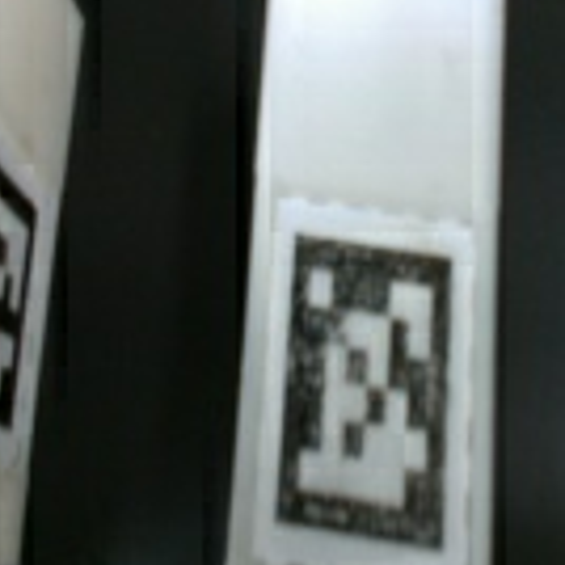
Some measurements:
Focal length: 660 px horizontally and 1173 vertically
Looking through the camera, the spot at pixel [10, 478] is about 10.4 cm away.
When the spot at pixel [250, 364] and the spot at pixel [499, 444] are compared by camera distance, the farther is the spot at pixel [499, 444].
The camera is separated from the leg at pixel [373, 301] by 8.0 cm.
Comparing how far the spot at pixel [10, 524] and the spot at pixel [478, 276] are from the camera, the nearer is the spot at pixel [478, 276].
The distance separating the leg at pixel [373, 301] and the spot at pixel [478, 276] is roughly 1.3 cm.
Seen from the camera, of the spot at pixel [73, 86] and the spot at pixel [415, 120] the further one is the spot at pixel [73, 86].
